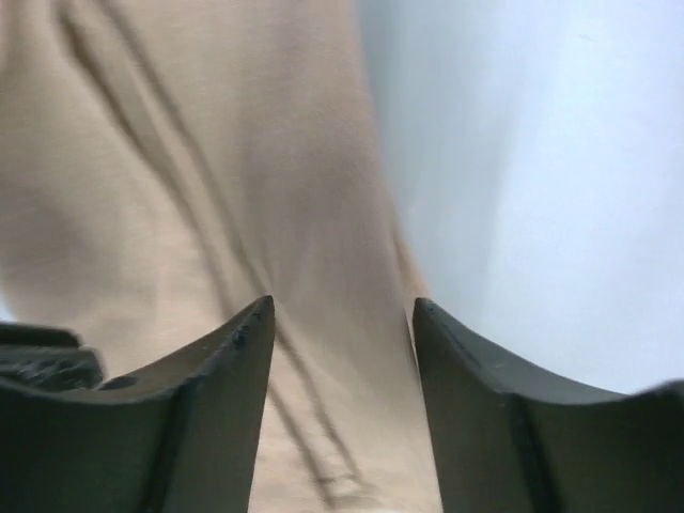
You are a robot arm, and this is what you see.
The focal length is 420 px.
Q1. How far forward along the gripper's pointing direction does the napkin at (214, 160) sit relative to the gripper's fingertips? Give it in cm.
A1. 4.0 cm

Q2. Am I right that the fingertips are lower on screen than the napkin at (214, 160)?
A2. yes

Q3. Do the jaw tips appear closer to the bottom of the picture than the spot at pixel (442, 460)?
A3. no

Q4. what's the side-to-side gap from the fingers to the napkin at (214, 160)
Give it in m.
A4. 0.046 m left

